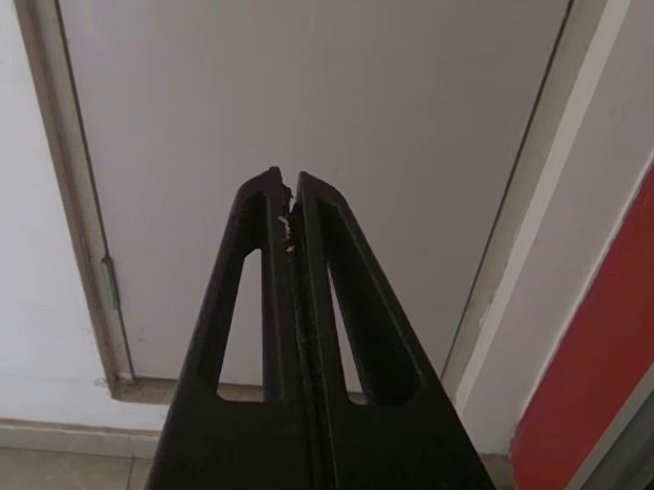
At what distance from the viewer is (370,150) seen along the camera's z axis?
78.3 centimetres

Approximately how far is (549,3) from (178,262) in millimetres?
529

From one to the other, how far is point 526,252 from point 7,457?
93.3 cm

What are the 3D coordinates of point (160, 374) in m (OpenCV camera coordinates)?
(-0.270, 0.208, 1.094)

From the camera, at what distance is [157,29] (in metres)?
0.667

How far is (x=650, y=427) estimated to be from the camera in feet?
2.588

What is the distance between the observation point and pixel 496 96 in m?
0.738

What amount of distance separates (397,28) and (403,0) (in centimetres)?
2.9

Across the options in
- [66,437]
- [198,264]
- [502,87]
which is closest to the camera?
[502,87]

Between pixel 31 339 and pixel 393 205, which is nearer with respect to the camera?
pixel 393 205

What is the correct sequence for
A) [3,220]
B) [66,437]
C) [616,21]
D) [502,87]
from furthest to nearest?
[66,437]
[3,220]
[502,87]
[616,21]

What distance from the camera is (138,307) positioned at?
0.976 metres

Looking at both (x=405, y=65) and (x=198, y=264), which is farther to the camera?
(x=198, y=264)

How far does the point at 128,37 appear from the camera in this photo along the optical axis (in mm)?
674

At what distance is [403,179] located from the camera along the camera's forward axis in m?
0.813

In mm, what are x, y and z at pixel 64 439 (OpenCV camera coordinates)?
(-456, 338, 1156)

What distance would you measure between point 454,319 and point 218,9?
0.551m

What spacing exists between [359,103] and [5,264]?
1.653ft

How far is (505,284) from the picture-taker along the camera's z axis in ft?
3.001

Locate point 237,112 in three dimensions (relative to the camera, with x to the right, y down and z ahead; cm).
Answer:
(-9.8, -14.5, 74.0)

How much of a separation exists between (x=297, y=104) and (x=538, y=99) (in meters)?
0.249

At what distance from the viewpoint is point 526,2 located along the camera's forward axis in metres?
0.667

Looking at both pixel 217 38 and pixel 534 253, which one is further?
pixel 534 253
